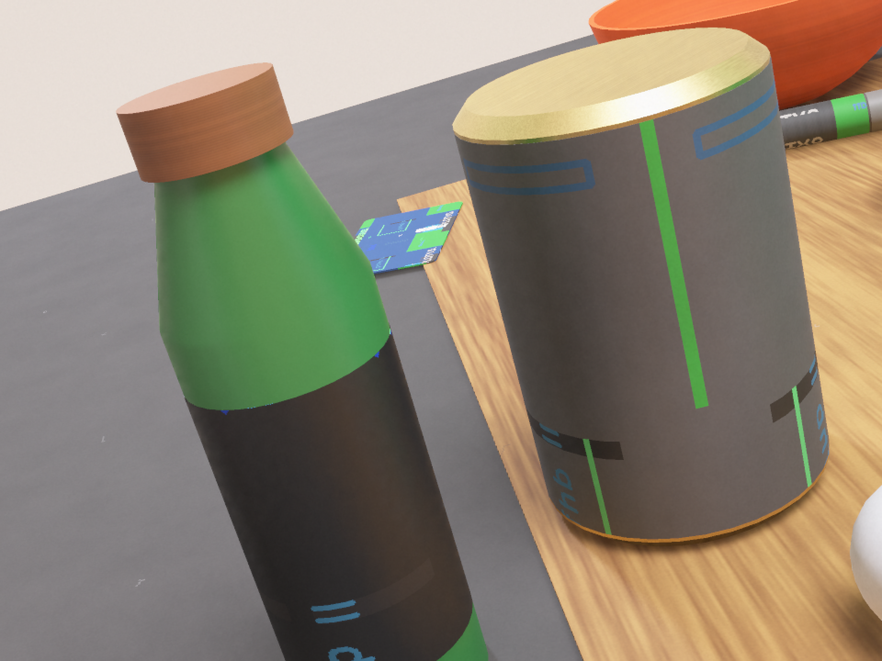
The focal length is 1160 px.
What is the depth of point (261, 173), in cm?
21.0
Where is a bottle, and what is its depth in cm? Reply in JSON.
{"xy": [296, 382], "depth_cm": 21.4}
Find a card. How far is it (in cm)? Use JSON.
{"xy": [407, 237], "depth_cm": 56.5}
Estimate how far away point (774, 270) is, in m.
0.259
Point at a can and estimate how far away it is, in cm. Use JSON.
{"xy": [651, 282], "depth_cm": 24.9}
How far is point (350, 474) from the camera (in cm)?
22.3
